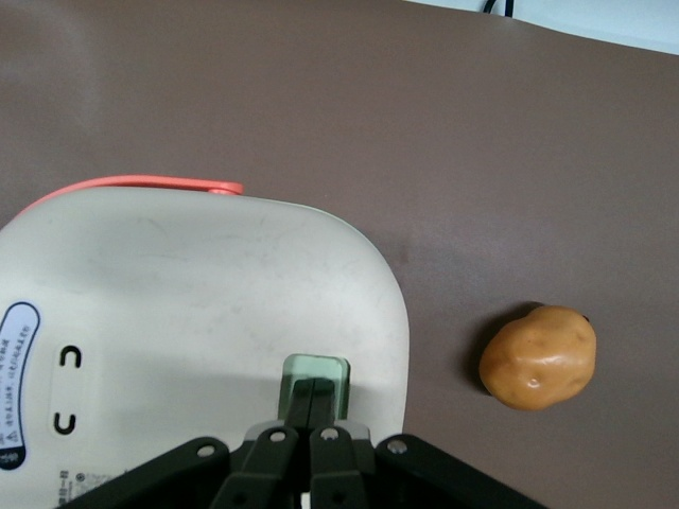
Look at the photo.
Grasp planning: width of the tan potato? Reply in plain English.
The tan potato: about 9.0 cm.
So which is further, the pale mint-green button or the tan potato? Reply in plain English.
The more distant is the tan potato.
